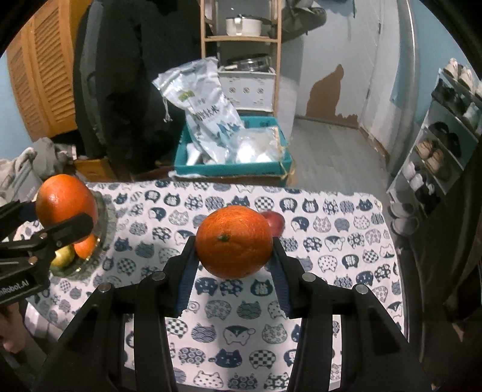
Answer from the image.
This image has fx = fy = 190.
Vertical direction in the photo, the small orange near [235, 238] to the teal box near [251, 121]: up.
Vertical direction in the photo, the red fruit near [275, 219] to the teal box near [251, 121]: up.
Pushing the teal box near [251, 121] to the small orange near [235, 238] moves it, in depth from the camera, closer
the depth move for the teal box near [251, 121] to reach the red fruit near [275, 219], relative to the camera, is closer
